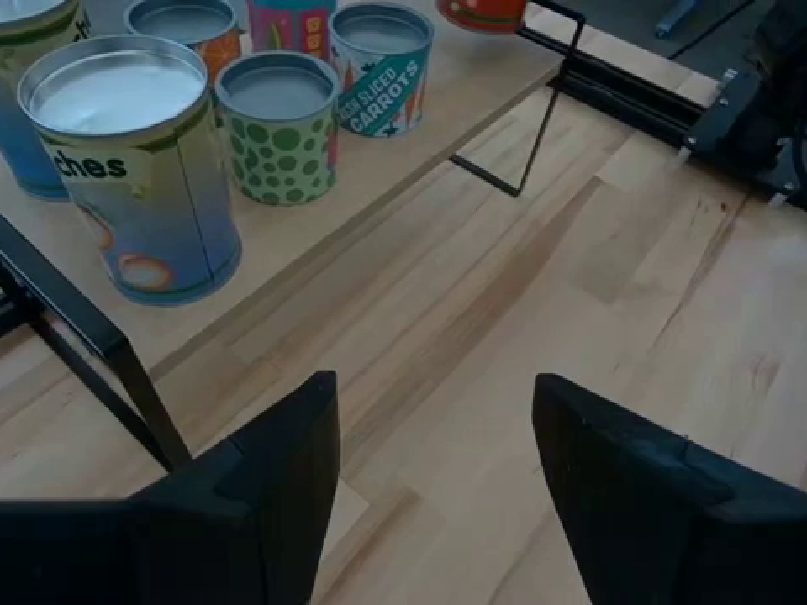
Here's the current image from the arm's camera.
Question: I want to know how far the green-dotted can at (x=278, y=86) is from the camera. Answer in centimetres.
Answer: Approximately 28.5 centimetres.

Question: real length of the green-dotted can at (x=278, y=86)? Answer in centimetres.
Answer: 8.1 centimetres end to end.

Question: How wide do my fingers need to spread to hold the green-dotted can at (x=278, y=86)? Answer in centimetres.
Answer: Around 5.4 centimetres across.

